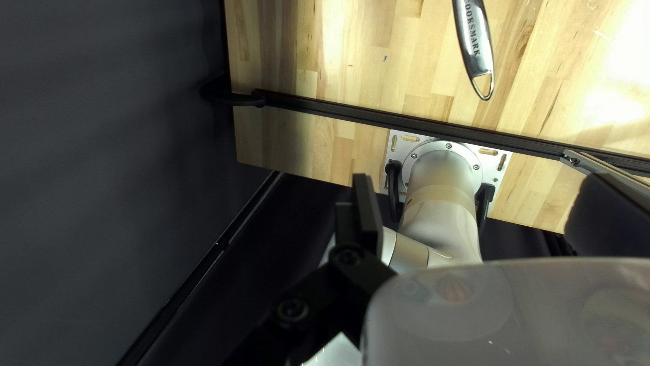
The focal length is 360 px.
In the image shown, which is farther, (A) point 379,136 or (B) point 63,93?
(A) point 379,136

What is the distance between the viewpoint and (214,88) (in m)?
0.602

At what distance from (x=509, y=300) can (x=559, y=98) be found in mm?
525

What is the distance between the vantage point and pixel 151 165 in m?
0.589

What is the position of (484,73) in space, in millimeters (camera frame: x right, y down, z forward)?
(150, -107, 338)

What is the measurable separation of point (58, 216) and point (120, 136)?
0.133 metres

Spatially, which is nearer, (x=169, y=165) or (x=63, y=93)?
(x=63, y=93)

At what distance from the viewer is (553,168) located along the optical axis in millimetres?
539

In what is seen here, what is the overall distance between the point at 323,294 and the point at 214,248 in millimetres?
836

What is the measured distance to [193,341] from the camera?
727 mm

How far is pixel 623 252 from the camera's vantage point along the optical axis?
120 mm

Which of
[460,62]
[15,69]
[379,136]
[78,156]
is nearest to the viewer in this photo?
[15,69]

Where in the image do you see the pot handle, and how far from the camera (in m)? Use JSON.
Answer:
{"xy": [472, 41], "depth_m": 0.327}

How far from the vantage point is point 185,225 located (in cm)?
73.0

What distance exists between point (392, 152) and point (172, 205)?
1.354 ft

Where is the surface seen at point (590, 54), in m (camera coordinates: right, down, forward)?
(0.335, -0.167, 0.454)

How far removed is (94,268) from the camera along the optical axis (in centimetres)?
52.6

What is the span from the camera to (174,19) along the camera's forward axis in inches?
22.25
